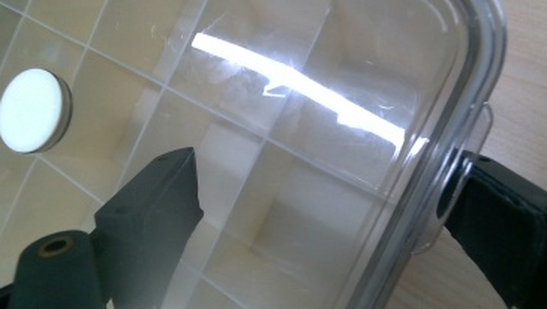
(1) Which is nearer to the camera, would you say: the spot at pixel 313,212 or the spot at pixel 448,74?
[1] the spot at pixel 313,212
[2] the spot at pixel 448,74
Solution: 2
(2) Work out how far the spot at pixel 272,161 is from the spot at pixel 171,180.
[1] 14.0 centimetres
[2] 7.3 centimetres
Solution: 2
(3) Is the distance from the camera to the spot at pixel 83,11 smaller than the distance from the camera to the spot at pixel 171,180?
[1] Yes
[2] No
Solution: 2
(4) Is the spot at pixel 369,39 less than 20 centimetres away from where the picture was taken?
[1] No
[2] Yes
Solution: 2
(5) Is the spot at pixel 272,161 at less than 7 centimetres from the camera?
[1] Yes
[2] No
Solution: 2
(6) Roughly how far is the spot at pixel 83,11 from the spot at pixel 313,212 in the actual scene?
[1] 37.0 centimetres
[2] 8.3 centimetres
[3] 3.9 centimetres
[4] 17.5 centimetres
Solution: 4
(7) I'd like the distance from the camera to the spot at pixel 541,210.
[1] 10.3 centimetres
[2] 6.1 centimetres
Solution: 2
